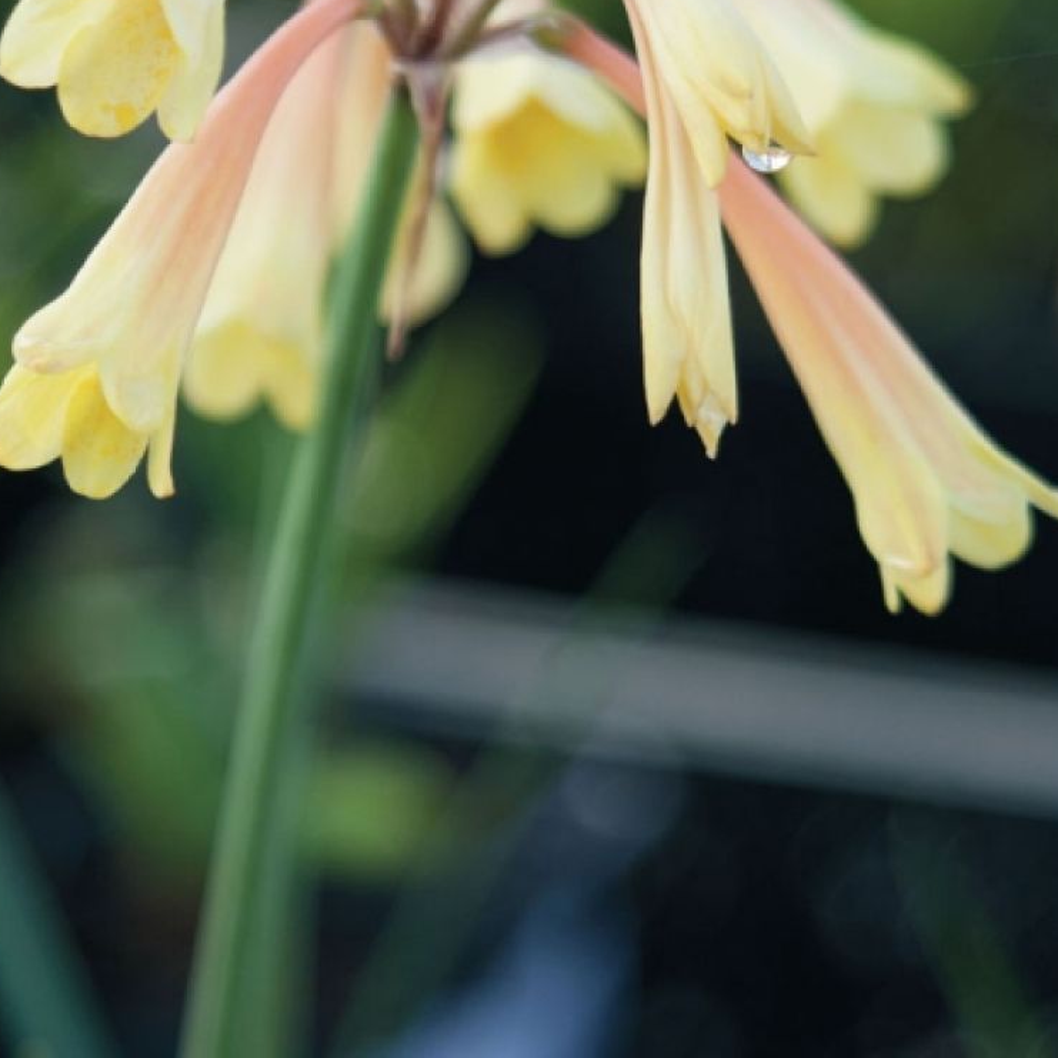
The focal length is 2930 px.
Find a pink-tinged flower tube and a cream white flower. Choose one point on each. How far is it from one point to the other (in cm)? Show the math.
Pink-tinged flower tube: at (870, 393), depth ≈ 15.5 cm
Cream white flower: at (147, 289), depth ≈ 14.5 cm
Difference in the image plane ≈ 3.8 cm
Depth difference = 15.5 - 14.5 = 1.0 cm
Distance = sqrt(difference in the image plane^2 + depth difference^2) = sqrt(3.8^2 + 1.0^2) = 3.9 cm
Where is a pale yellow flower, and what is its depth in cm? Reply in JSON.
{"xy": [310, 210], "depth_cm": 17.8}
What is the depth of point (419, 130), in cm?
15.5
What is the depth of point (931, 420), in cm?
15.7
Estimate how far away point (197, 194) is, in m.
0.148
